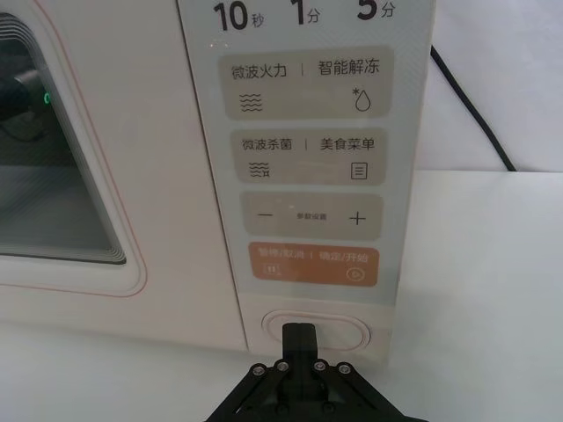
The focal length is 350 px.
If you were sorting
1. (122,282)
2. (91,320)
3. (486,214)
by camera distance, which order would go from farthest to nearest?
(486,214)
(91,320)
(122,282)

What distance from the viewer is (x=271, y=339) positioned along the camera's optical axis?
194mm

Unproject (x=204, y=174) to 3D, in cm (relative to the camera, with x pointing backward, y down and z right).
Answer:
(-14.4, -1.6, -3.2)

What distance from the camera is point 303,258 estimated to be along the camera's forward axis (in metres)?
0.16

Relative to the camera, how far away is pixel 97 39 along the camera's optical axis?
0.402ft

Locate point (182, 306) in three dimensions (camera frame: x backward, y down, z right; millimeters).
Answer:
(-196, 53, -56)

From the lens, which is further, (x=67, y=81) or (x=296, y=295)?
(x=296, y=295)

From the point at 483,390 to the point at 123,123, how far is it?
9.16 inches

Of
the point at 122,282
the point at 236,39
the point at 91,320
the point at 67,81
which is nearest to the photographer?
the point at 236,39

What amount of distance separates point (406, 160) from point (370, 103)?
0.081 ft

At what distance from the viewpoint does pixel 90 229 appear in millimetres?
184

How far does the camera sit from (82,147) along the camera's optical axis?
0.502 ft

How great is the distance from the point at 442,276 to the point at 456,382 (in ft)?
0.30

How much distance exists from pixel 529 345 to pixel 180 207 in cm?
22.7

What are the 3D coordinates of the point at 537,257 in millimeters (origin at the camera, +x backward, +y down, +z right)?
(-282, 36, 210)

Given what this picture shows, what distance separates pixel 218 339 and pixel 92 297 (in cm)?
8.2

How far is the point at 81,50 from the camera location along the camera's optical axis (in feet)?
0.41

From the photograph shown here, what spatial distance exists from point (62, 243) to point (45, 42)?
0.368 feet

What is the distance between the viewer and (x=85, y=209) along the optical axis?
0.578 feet

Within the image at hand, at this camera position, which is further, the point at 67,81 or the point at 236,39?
the point at 67,81

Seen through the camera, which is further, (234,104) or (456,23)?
(456,23)

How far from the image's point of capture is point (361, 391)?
0.13m

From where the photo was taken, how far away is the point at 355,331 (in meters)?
0.18
